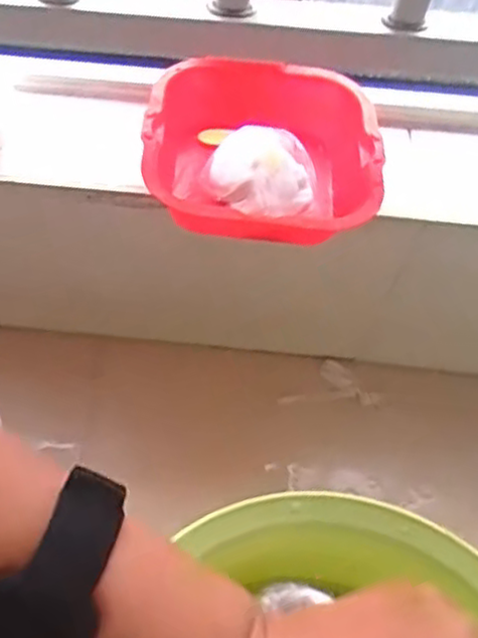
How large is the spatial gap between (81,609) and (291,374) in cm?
56.7

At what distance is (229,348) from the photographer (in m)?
0.78

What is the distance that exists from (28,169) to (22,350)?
0.637 feet

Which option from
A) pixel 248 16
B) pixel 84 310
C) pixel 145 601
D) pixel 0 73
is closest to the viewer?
pixel 145 601

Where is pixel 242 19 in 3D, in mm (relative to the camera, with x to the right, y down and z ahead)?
(2, -213, 513)

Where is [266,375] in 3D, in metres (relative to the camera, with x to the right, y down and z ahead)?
(0.027, 0.059, 0.773)

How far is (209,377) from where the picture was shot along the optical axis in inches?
30.38

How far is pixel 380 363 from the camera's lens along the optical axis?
0.79 metres

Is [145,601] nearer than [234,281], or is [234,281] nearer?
[145,601]

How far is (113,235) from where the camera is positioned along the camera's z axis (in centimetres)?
64.3

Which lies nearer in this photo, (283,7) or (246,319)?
(283,7)

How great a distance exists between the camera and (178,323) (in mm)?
752

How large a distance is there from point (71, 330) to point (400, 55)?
0.42m

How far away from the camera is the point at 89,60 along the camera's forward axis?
2.144 ft

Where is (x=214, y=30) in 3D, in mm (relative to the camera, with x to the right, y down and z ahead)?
(-18, -211, 525)

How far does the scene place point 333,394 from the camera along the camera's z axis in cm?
77.9

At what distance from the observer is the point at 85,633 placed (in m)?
0.22

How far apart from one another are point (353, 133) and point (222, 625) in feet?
1.52

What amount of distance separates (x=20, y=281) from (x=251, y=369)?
25.7cm

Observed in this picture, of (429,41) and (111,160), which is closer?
(429,41)

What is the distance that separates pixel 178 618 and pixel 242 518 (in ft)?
1.12

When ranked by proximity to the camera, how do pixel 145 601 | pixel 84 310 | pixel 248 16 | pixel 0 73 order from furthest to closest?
pixel 84 310, pixel 0 73, pixel 248 16, pixel 145 601

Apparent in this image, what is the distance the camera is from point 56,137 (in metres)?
0.69
